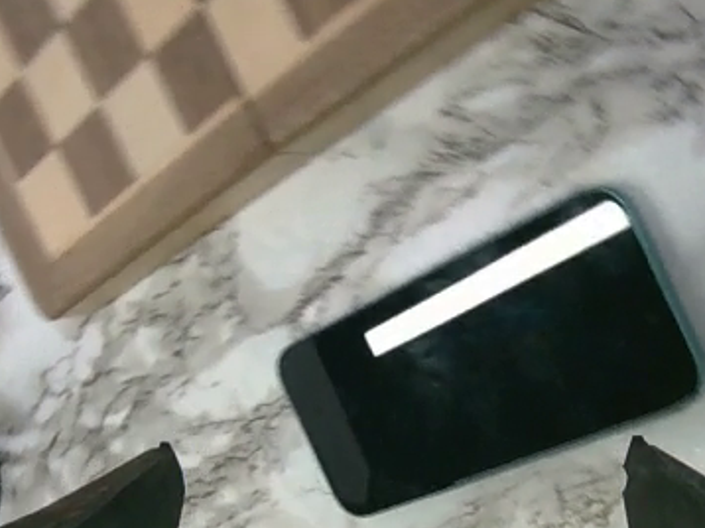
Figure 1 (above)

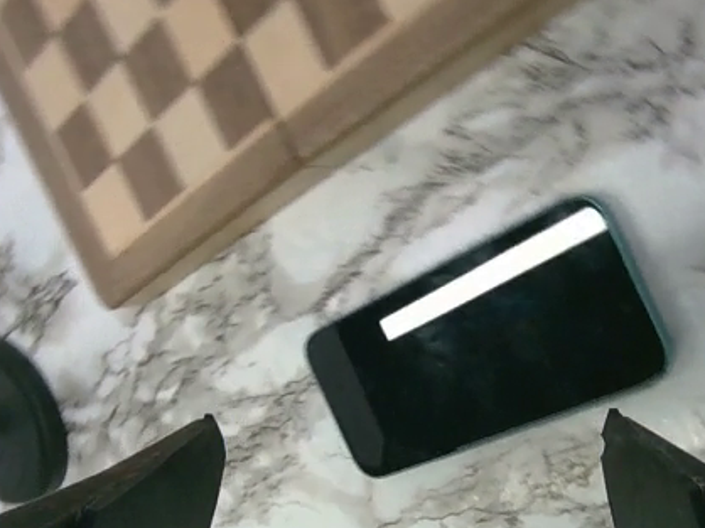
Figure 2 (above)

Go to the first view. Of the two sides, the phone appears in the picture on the right.
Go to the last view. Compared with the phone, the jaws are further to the left in the image.
